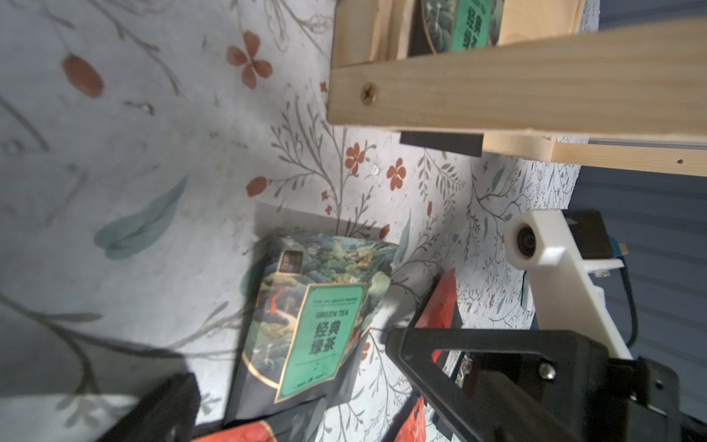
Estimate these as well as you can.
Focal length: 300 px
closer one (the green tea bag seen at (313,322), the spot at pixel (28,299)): the spot at pixel (28,299)
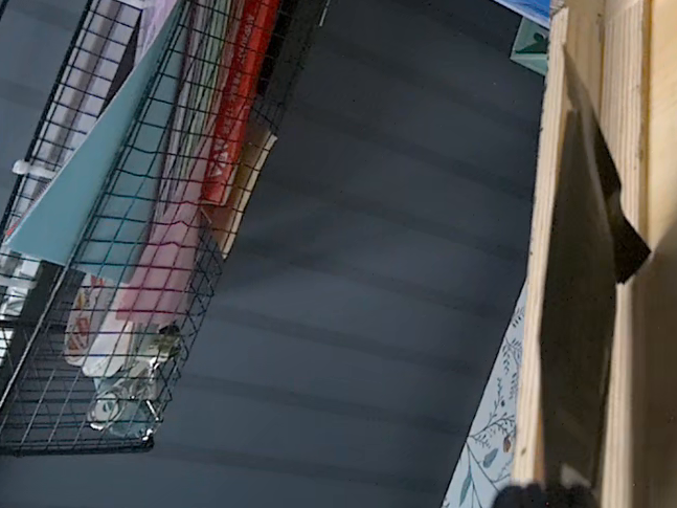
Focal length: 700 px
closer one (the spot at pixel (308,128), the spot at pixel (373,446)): the spot at pixel (308,128)
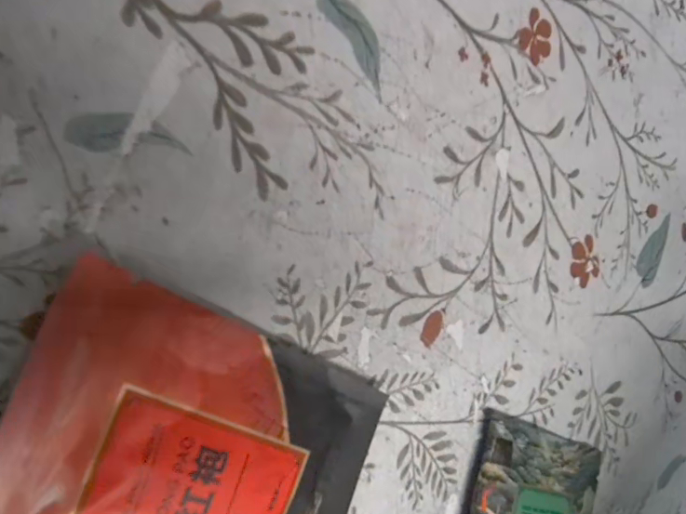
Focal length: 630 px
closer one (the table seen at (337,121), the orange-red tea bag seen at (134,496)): the orange-red tea bag
